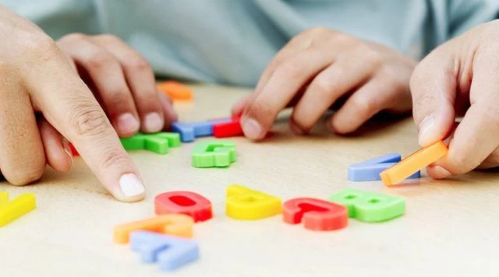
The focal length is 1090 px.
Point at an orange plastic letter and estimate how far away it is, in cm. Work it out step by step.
Position in the image: (413, 163)
Edges: (383, 180), (445, 145)
Size in the image = √((445 - 383)² + (180 - 145)²) = 71 px
Physical size ≈ 3.2 cm
Depth = focal length · physical size / size in the image = 1090 · 3.2 / 71 = 49.1 cm
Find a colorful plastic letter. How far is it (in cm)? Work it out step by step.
Position in the image: (157, 226)
Edges: (114, 232), (193, 222)
Size in the image = √((193 - 114)² + (232 - 222)²) = 80 px
Physical size ≈ 3.1 cm
Depth = focal length · physical size / size in the image = 1090 · 3.1 / 80 = 42.2 cm
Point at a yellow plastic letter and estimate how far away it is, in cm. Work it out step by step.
Position in the image: (250, 204)
Edges: (226, 200), (281, 208)
Size in the image = √((281 - 226)² + (208 - 200)²) = 56 px
Physical size ≈ 2.3 cm
Depth = focal length · physical size / size in the image = 1090 · 2.3 / 56 = 44.8 cm
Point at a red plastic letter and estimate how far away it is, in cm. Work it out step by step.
Position in the image: (315, 214)
Edges: (282, 209), (348, 219)
Size in the image = √((348 - 282)² + (219 - 209)²) = 67 px
Physical size ≈ 2.6 cm
Depth = focal length · physical size / size in the image = 1090 · 2.6 / 67 = 42.3 cm
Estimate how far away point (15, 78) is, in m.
0.49
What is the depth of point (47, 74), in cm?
49.5
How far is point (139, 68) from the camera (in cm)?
61.3
